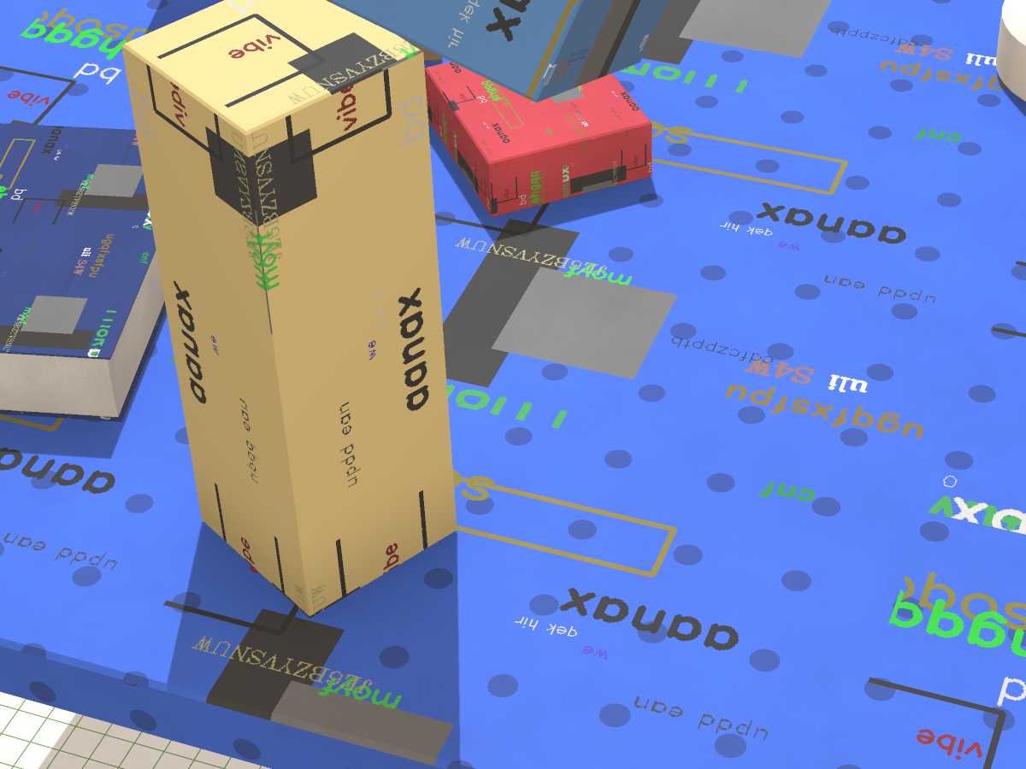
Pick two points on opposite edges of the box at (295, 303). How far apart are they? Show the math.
True span ≈ 9.6 cm
Opposite edges: (169, 325), (438, 280)
Span in the image = √((438 − 169)² + (325 − 280)²) = 273 px
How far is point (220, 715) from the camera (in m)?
0.791
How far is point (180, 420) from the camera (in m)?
0.899
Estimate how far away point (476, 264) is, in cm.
96.8
